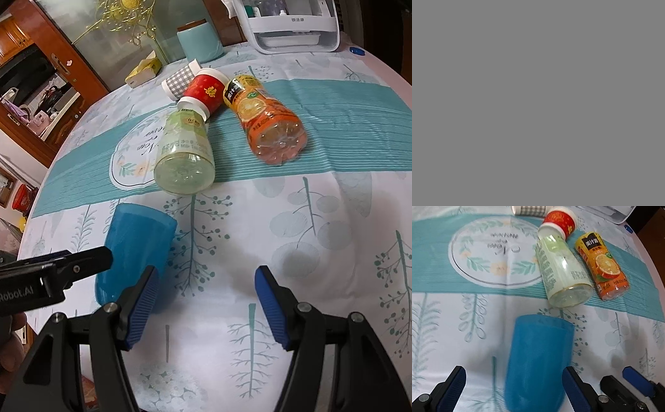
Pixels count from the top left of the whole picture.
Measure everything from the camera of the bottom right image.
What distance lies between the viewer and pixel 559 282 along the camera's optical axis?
179 mm

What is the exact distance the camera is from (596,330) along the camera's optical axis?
0.769 ft

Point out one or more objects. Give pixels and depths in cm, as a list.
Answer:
- orange juice bottle [602, 263]: 23.4 cm
- blue plastic cup [538, 366]: 12.8 cm
- red cup [560, 222]: 24.1 cm
- pale green bottle [560, 270]: 18.3 cm

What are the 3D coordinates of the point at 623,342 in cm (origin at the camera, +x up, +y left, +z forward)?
(-5.6, -16.9, 24.7)

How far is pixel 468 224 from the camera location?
254 mm

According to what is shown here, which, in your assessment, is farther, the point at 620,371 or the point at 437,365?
the point at 620,371

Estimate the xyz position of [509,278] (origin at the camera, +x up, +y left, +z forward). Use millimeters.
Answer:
(47, 44, 223)

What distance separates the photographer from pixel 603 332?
238mm

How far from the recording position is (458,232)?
0.782 feet

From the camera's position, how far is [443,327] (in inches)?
6.49

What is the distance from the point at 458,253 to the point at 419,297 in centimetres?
10.2

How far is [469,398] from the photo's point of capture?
14.0 cm

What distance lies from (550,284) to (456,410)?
202 millimetres

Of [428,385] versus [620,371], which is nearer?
[428,385]

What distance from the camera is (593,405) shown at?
65 millimetres

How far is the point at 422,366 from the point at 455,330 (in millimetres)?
70

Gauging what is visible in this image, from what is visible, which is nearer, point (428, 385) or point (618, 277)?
point (428, 385)

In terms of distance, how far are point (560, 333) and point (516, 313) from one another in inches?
3.22
